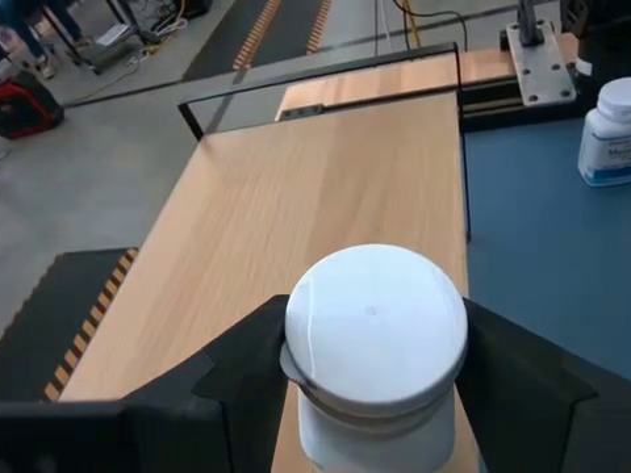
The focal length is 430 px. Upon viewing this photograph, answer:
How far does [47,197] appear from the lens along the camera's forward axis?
2555 mm

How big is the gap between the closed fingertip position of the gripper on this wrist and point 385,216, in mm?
123

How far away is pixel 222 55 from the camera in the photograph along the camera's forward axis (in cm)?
308.7

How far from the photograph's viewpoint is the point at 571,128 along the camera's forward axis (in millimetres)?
428

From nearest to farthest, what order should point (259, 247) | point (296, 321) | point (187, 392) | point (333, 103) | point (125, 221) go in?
1. point (187, 392)
2. point (296, 321)
3. point (259, 247)
4. point (333, 103)
5. point (125, 221)

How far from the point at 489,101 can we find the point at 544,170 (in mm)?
118

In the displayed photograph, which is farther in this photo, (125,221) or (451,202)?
(125,221)

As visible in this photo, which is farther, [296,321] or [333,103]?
[333,103]

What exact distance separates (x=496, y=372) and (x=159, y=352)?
0.178 meters

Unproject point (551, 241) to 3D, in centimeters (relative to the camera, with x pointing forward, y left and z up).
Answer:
(35.0, -19.9, -0.4)

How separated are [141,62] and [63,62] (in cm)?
102.2

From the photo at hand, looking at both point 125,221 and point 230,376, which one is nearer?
point 230,376

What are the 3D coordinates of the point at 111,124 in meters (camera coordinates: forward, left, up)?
(2.939, 1.387, 0.764)

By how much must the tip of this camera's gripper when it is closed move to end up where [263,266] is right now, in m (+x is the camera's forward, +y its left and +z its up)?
(0.122, 0.042, 0.004)

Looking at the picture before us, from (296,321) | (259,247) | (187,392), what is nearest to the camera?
(187,392)

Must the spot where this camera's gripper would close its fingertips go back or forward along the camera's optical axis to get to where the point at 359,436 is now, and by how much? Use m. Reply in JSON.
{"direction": "back", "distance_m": 0.018}

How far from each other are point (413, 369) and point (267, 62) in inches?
116.40

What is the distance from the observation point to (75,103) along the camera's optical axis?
3.391 meters

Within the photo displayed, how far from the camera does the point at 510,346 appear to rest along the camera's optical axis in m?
0.075

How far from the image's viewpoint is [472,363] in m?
0.087

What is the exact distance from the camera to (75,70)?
3892mm

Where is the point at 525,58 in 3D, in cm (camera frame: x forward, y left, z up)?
(49.4, -24.9, 21.2)

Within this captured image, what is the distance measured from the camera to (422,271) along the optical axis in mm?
94

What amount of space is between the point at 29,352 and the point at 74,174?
128.8 centimetres

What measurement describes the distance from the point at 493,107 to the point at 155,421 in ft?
1.641

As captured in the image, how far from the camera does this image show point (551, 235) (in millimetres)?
354

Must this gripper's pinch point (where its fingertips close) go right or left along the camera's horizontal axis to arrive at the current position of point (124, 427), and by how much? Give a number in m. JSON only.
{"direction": "left", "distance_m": 0.030}
